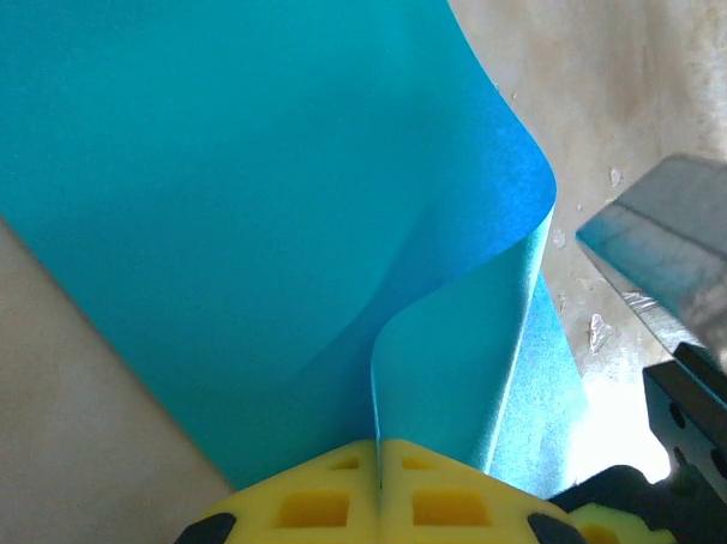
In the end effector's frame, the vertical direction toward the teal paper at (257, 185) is up.
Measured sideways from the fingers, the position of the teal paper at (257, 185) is 20 mm to the left.
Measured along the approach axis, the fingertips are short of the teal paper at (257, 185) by 8 mm.
